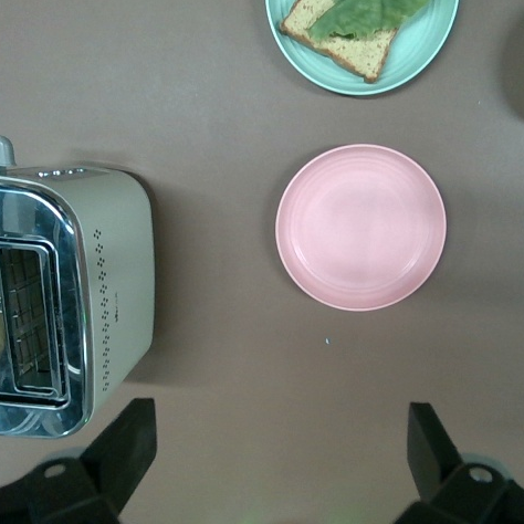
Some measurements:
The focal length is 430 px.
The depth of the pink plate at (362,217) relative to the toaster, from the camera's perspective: farther.
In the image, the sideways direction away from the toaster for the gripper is right.
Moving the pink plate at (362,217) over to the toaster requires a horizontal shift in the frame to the left.
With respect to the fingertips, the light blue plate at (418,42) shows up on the right side of the frame.
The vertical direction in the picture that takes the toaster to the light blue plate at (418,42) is up.
